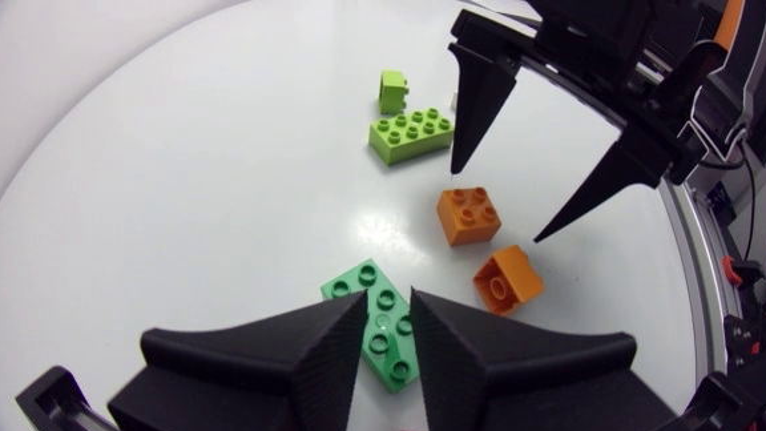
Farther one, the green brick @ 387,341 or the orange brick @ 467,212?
Of the green brick @ 387,341 and the orange brick @ 467,212, the one with the larger depth is the orange brick.
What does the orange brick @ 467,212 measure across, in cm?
The orange brick @ 467,212 is approximately 4 cm in width.
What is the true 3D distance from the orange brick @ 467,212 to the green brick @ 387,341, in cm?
The distance separating the orange brick @ 467,212 and the green brick @ 387,341 is roughly 9 cm.
